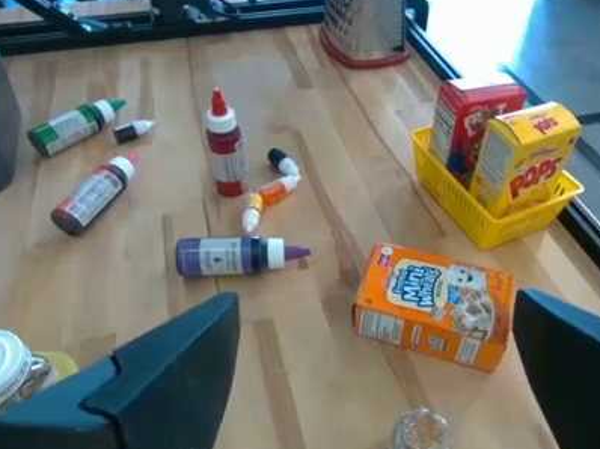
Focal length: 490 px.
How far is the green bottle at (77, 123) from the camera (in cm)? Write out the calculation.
True size ~ 11.9 cm
Endpoints: (34, 145), (123, 101)
Size in pixels = sqrt((123 - 34)**2 + (145 - 101)**2) = 99 px
Depth = focal length * true size / size in pixels = 490 * 11.9 / 99 = 58.9 cm
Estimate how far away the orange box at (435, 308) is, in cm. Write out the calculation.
True size ~ 8.0 cm
Endpoints: (423, 351), (449, 260)
Size in pixels = sqrt((449 - 423)**2 + (351 - 260)**2) = 95 px
Depth = focal length * true size / size in pixels = 490 * 8.0 / 95 = 41.3 cm
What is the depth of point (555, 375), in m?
0.090
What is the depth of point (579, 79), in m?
2.444
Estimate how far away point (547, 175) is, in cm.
45.3
